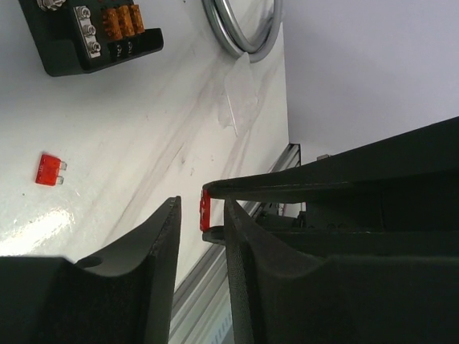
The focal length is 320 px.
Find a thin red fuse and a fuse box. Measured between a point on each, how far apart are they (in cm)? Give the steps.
Thin red fuse: pixel (47, 176), depth ≈ 20.1 cm
Fuse box: pixel (85, 21), depth ≈ 19.2 cm
Offset across the image ≈ 10.0 cm
Depth offset = 20.1 − 19.2 = 0.9 cm
Distance = √(offset across the image² + depth offset²) = √(10.0² + 0.9²) = 10.0 cm
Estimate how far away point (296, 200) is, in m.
0.18
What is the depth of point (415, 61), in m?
0.59
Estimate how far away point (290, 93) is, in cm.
71.7
